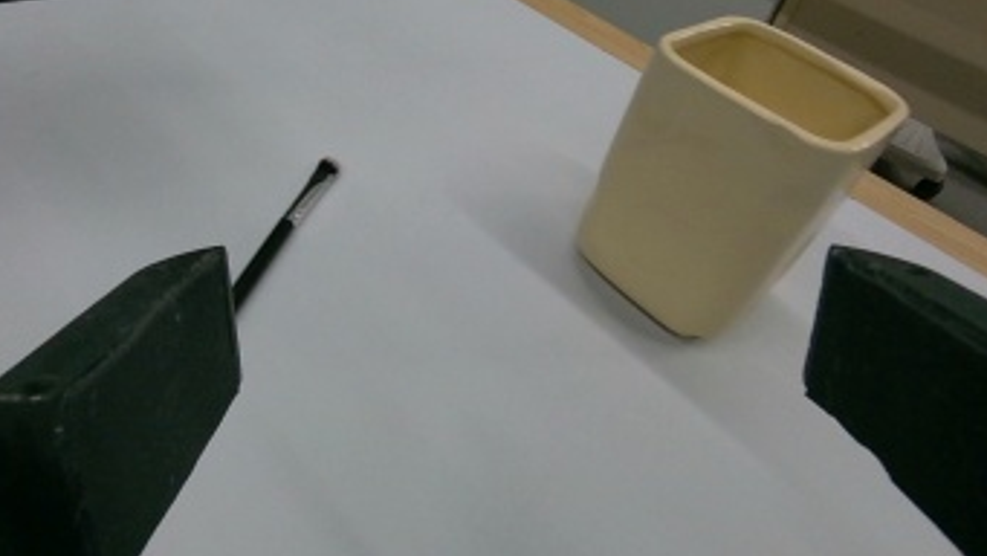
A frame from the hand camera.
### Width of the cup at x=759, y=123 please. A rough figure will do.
0.08m

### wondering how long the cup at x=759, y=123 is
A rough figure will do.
0.13m

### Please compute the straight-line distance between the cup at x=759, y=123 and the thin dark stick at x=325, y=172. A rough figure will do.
0.19m

